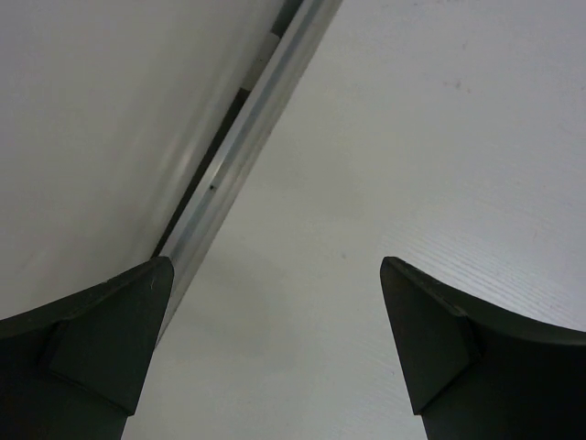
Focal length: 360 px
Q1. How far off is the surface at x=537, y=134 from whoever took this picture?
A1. about 11.5 inches

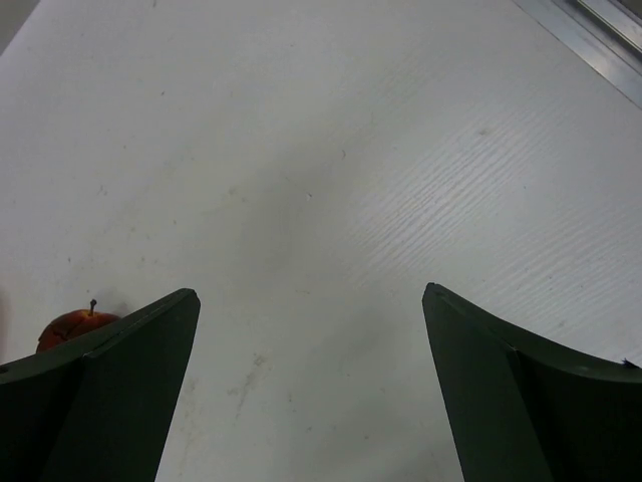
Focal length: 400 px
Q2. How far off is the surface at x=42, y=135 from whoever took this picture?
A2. about 15.9 inches

